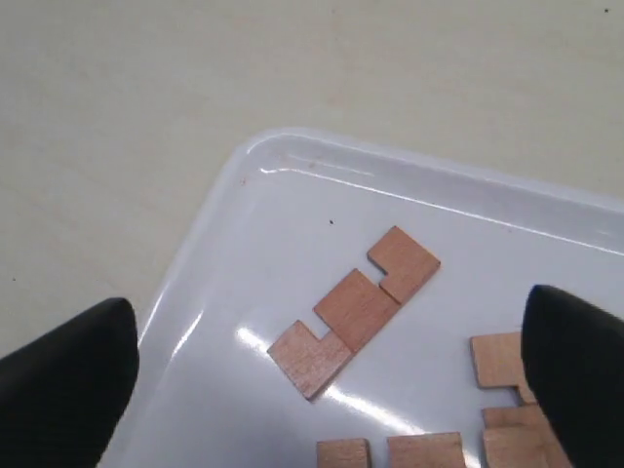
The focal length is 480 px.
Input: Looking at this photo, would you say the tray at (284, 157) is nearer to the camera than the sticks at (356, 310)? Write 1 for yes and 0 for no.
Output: 0
